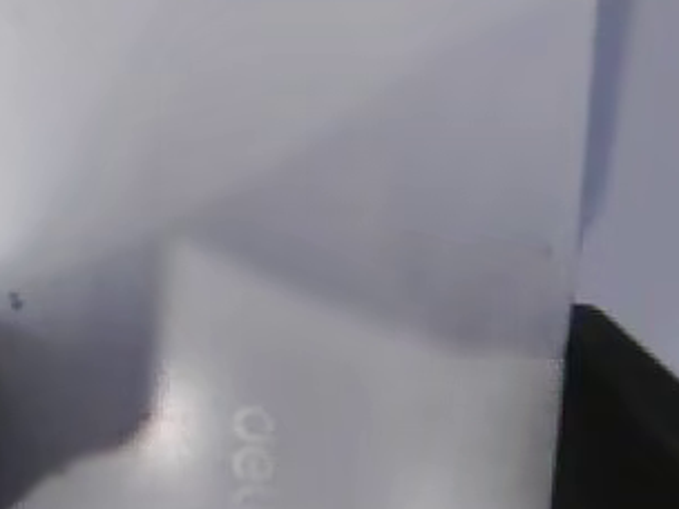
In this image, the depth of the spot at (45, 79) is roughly 10.0cm.
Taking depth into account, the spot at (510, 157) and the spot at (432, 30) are 1.4cm apart.
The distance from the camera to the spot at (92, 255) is 10.6cm.
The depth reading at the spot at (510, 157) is 10.4cm.
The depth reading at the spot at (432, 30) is 10.0cm.
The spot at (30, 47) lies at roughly 9.9cm from the camera.
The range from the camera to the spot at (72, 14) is 9.8cm.
